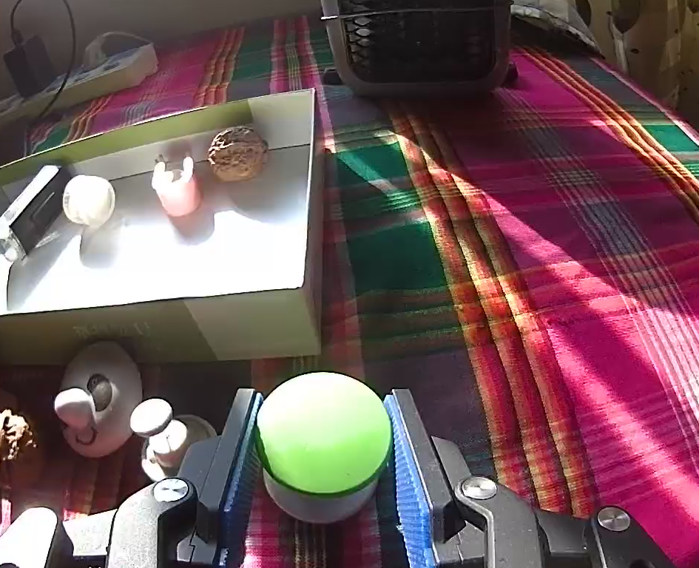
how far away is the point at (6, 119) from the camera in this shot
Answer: Looks like 40.0 cm.
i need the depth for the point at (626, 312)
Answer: Depth: 15.5 cm.
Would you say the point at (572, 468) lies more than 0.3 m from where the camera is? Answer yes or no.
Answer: no
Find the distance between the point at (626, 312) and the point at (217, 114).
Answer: Roughly 22.6 cm.
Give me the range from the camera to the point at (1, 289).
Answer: The camera is 20.6 cm from the point at (1, 289).
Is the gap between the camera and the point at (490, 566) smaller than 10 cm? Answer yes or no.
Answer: yes
